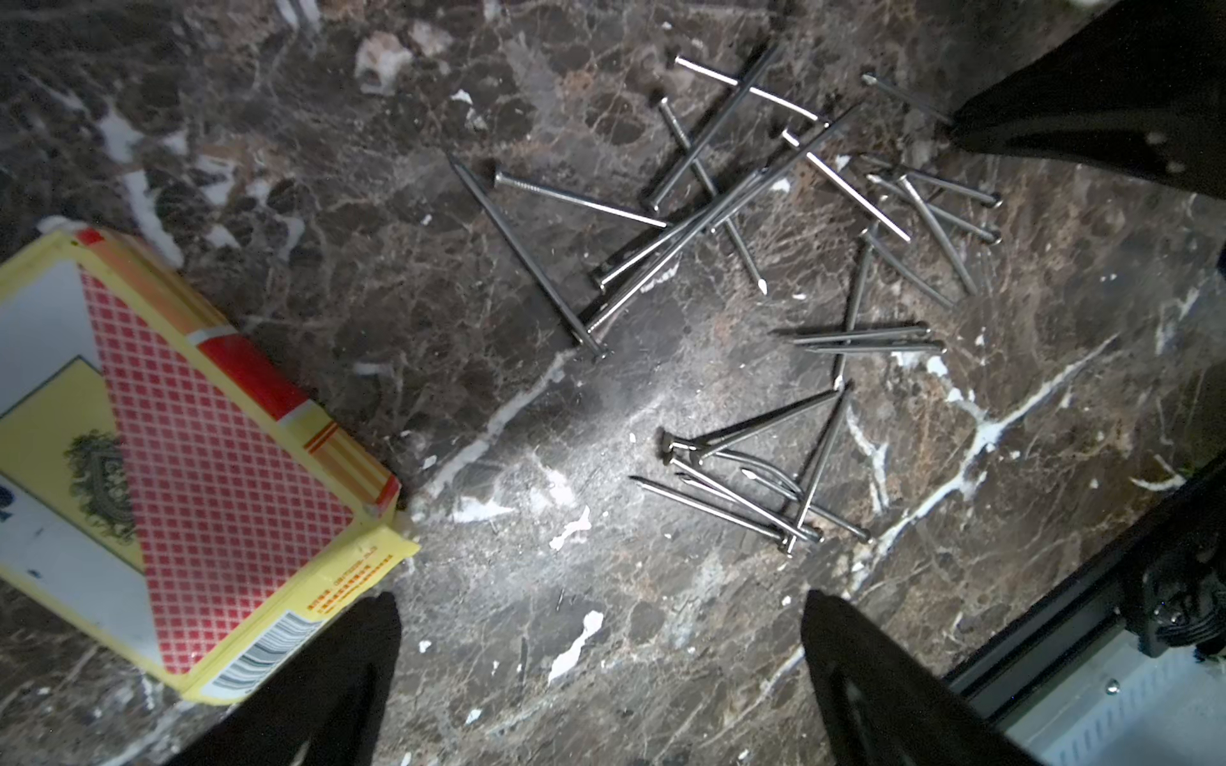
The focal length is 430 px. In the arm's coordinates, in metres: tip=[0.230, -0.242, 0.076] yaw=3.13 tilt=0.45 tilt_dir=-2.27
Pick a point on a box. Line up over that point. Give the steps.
Box: at (202, 519)
Where the gripper would land: (551, 500)
Gap right in the picture ≈ -0.092 m
Gap up in the picture ≈ 0.014 m, after correcting for the viewing angle (in raw pixels, the point is below the landing spot)
Picture right, in the arm's axes = (cos(yaw), sin(yaw)) = (cos(3.13), sin(3.13)) = (-1.000, 0.012)
Picture up, in the arm's axes = (-sin(yaw), cos(yaw)) = (-0.012, -1.000)
Move = gap right × picture right + gap up × picture up = -0.092 × (-1.000, 0.012) + 0.014 × (-0.012, -1.000) = (0.092, -0.015) m
Target = tip + move = (0.230, -0.242) + (0.092, -0.015) = (0.322, -0.257) m
Distance to move = √(0.092² + (-0.015)²) = 0.093 m
Lined up to begin with (within 0.02 m)? 0.093 ≥ 0.02, so no
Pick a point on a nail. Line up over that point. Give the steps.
Nail: at (461, 171)
Where the gripper would land: (551, 500)
Gap right in the picture ≈ -0.026 m
Gap up in the picture ≈ 0.102 m
Picture right, in the arm's axes = (cos(yaw), sin(yaw)) = (cos(3.13), sin(3.13)) = (-1.000, 0.012)
Picture up, in the arm's axes = (-sin(yaw), cos(yaw)) = (-0.012, -1.000)
Move = gap right × picture right + gap up × picture up = -0.026 × (-1.000, 0.012) + 0.102 × (-0.012, -1.000) = (0.025, -0.102) m
Target = tip + move = (0.230, -0.242) + (0.025, -0.102) = (0.255, -0.344) m
Distance to move = √(0.025² + (-0.102)²) = 0.105 m
Lined up to begin with (within 0.02 m)? 0.105 ≥ 0.02, so no
